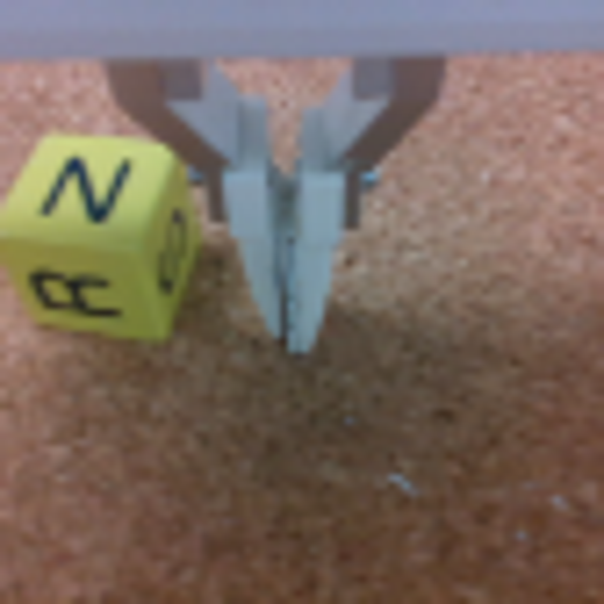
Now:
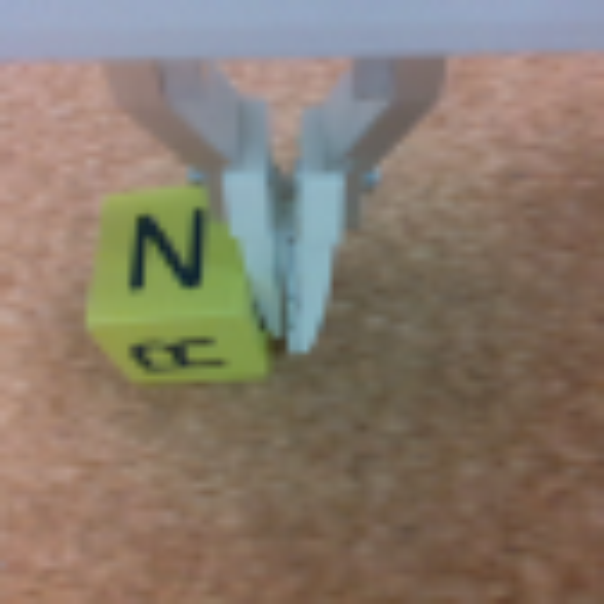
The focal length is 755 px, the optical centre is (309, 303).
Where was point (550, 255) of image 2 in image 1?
out of view
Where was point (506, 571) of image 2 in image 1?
out of view
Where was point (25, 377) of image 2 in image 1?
out of view
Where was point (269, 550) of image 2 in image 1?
out of view
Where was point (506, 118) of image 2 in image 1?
out of view
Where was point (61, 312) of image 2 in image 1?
out of view
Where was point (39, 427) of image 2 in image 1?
out of view
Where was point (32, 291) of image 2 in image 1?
out of view
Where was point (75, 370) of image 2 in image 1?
out of view
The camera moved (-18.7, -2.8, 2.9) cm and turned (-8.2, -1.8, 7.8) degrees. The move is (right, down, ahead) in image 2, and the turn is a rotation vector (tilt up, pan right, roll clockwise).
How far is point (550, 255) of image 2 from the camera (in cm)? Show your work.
Same point in image 1: out of view, so can't triangulate
Depth by eye ≈ 18.9 cm
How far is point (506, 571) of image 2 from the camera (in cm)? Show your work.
Same point in image 1: out of view, so can't triangulate
Depth by eye ≈ 15.5 cm
